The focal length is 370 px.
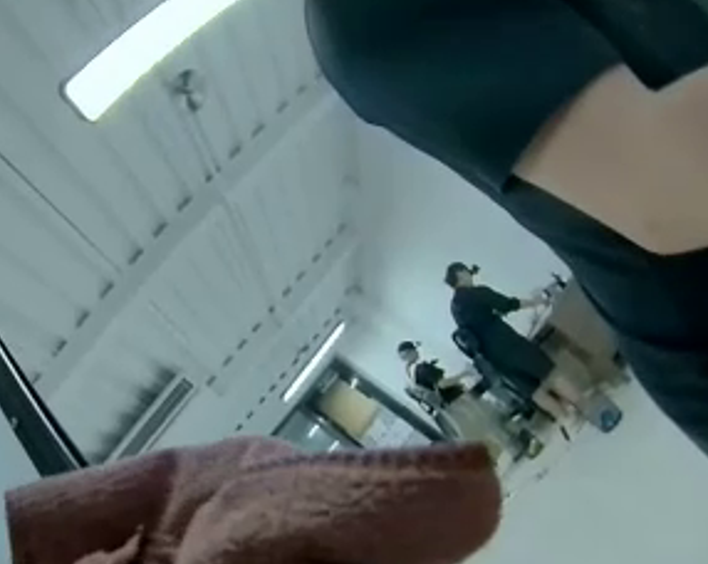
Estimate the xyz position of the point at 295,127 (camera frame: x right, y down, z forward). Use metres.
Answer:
(-0.350, -1.076, 2.645)

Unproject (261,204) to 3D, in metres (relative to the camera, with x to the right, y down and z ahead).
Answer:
(-0.697, -0.632, 2.981)

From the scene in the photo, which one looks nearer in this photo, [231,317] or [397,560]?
[397,560]

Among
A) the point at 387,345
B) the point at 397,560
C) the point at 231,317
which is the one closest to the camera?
the point at 397,560

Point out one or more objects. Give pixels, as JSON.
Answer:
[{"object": "cloth", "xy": [273, 510]}]

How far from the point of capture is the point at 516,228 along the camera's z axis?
309.5cm

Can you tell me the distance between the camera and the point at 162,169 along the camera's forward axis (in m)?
2.035

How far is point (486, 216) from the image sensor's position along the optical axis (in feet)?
10.545

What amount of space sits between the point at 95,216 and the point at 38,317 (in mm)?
664

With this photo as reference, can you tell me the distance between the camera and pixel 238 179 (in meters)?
2.398

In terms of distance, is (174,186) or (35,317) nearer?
(35,317)

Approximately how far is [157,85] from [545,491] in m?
3.774

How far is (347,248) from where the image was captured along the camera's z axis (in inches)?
170.77

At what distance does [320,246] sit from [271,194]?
3.986ft

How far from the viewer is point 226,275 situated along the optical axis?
2.989 m

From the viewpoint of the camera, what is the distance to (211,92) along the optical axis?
2135mm

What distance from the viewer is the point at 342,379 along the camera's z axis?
5.107m

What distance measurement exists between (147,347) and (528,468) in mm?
3550
